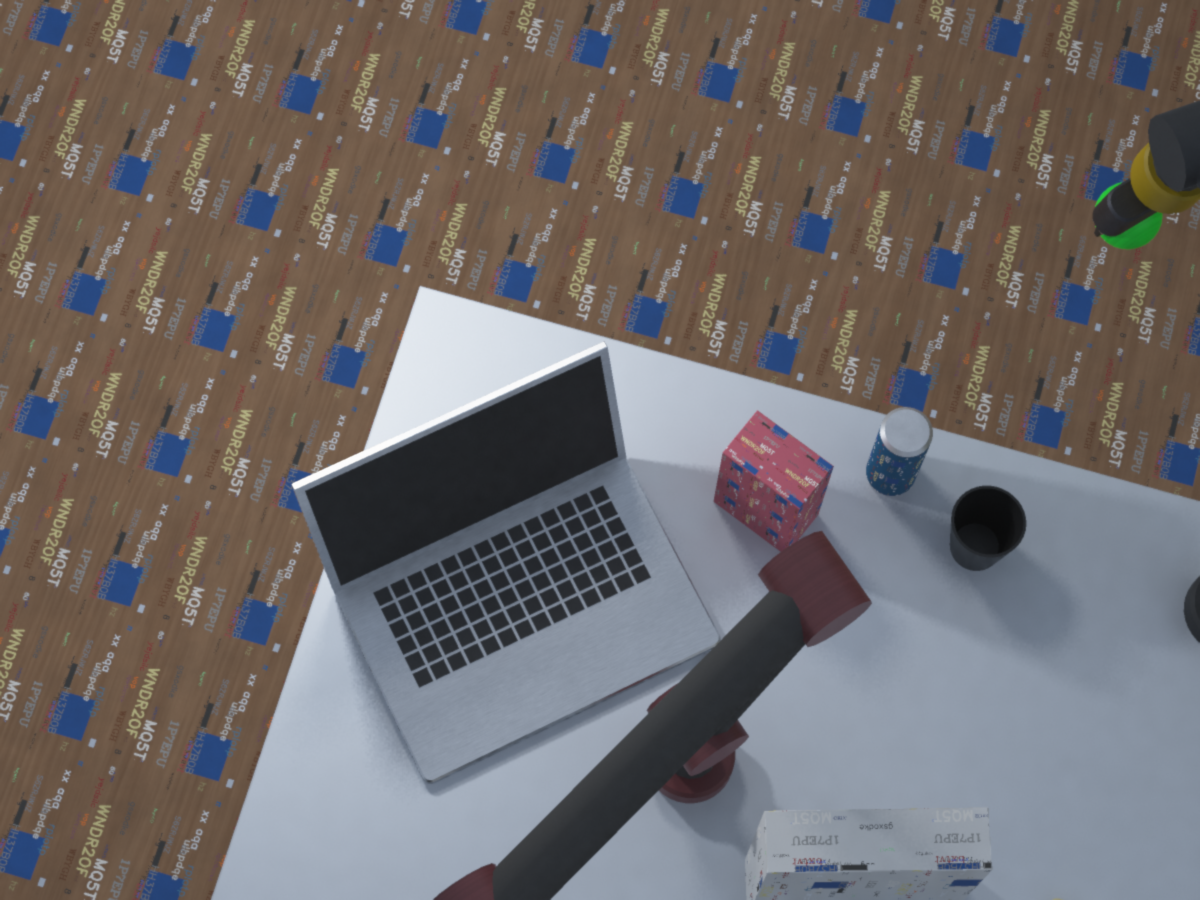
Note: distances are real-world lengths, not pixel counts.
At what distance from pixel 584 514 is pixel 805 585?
1.735ft

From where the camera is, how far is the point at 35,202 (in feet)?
11.345

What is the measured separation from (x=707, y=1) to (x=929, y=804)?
144.8 cm

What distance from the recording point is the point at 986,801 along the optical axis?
2.536 meters

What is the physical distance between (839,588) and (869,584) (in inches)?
19.43

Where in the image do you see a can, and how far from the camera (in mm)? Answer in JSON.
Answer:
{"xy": [899, 451], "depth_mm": 2516}

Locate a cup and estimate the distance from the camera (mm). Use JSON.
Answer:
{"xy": [985, 527], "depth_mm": 2626}

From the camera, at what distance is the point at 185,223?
11.323ft

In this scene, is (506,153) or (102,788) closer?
(102,788)

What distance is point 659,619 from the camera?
8.467 feet

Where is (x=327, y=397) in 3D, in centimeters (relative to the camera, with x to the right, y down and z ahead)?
(-36.4, -7.0, 337.2)

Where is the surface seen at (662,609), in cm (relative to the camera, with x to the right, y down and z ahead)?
(6.4, 16.3, 258.4)

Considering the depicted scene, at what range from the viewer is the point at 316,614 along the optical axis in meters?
2.589

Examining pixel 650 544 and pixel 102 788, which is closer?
pixel 650 544

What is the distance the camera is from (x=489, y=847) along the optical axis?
2.514 m

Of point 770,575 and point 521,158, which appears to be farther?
point 521,158

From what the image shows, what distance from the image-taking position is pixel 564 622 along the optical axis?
2.578 meters

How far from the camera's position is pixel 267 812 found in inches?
99.29

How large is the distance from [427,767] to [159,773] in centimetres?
78.3
